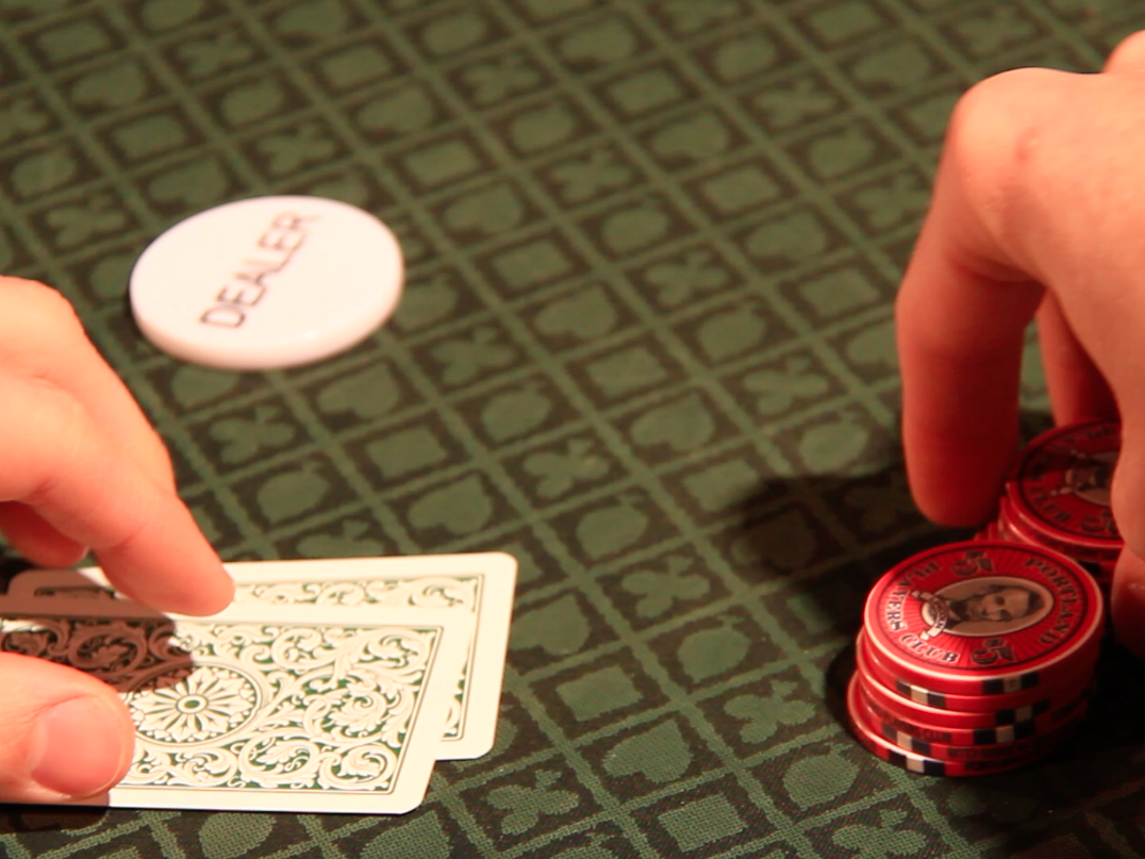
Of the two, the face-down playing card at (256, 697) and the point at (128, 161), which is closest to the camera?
face-down playing card at (256, 697)

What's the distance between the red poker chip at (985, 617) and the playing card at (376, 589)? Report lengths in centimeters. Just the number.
11.0

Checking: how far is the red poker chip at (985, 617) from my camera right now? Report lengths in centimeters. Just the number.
38.1

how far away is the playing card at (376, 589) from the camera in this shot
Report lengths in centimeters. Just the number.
42.3

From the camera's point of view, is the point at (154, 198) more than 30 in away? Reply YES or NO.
NO

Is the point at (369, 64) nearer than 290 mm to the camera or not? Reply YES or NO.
NO

